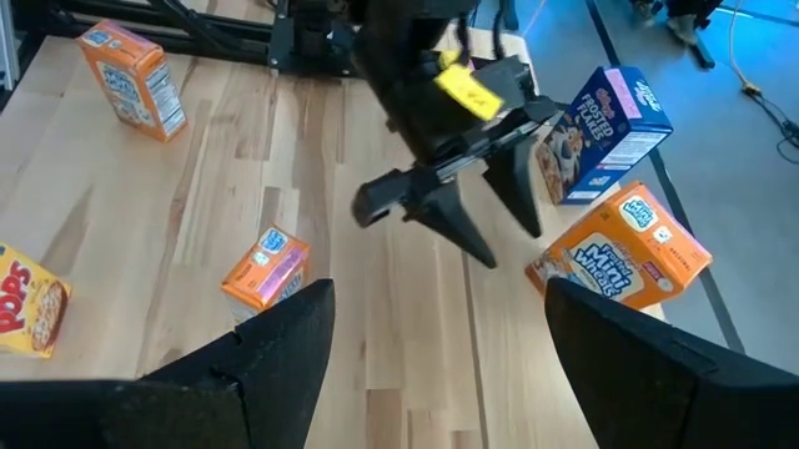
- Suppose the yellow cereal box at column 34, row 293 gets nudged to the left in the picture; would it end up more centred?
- no
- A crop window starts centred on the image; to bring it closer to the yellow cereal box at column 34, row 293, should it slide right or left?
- left
